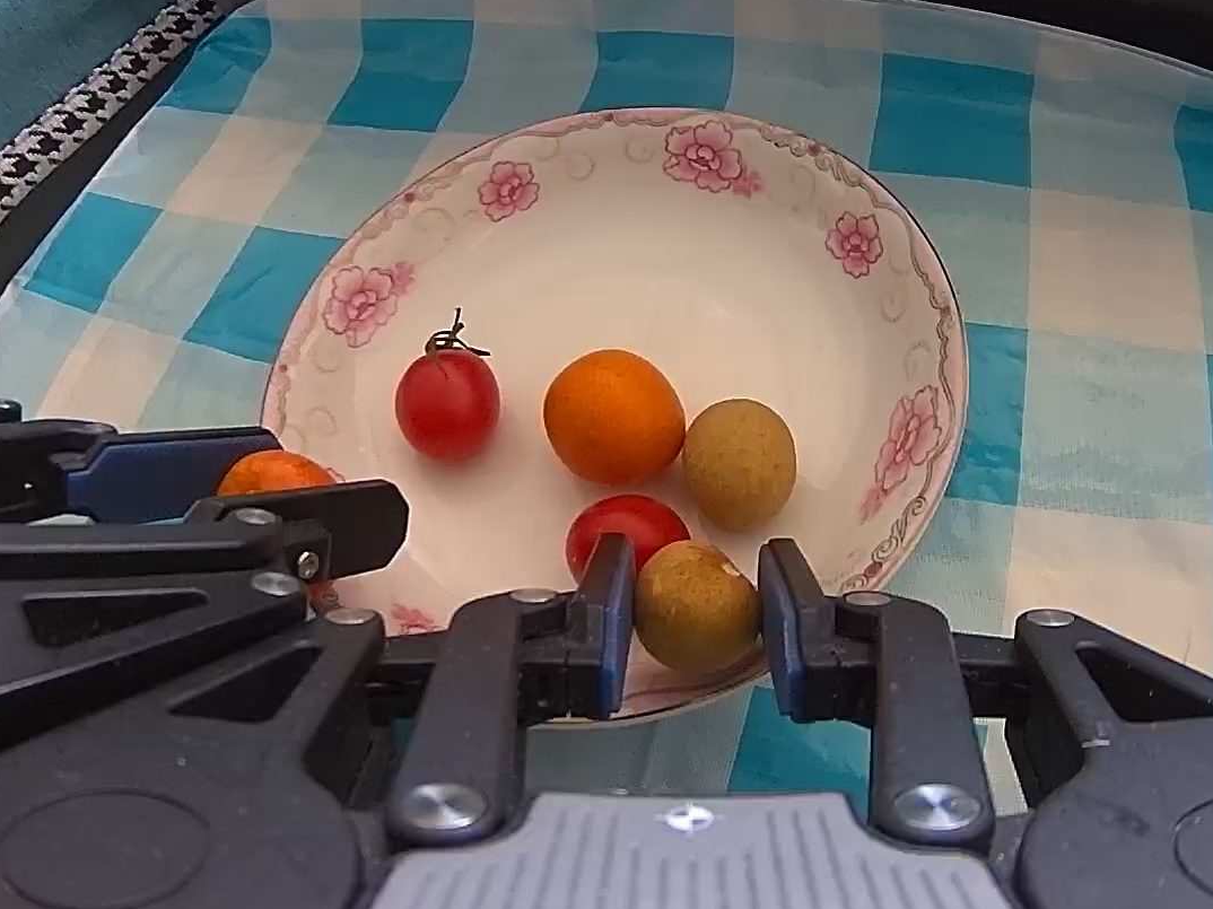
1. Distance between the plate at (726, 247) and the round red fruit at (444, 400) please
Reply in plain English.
It's about 9.3 centimetres.
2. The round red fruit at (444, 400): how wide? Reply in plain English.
Roughly 2.8 centimetres.
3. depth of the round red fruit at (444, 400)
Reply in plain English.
Roughly 20.9 centimetres.
